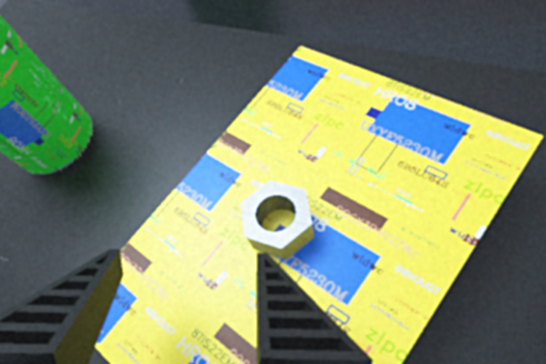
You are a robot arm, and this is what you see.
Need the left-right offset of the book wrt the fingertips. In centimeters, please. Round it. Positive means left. -9
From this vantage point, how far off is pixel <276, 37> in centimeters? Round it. 32
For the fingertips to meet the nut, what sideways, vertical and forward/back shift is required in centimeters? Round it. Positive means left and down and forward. [-4, -1, 4]
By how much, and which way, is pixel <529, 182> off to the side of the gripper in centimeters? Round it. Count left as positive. -18
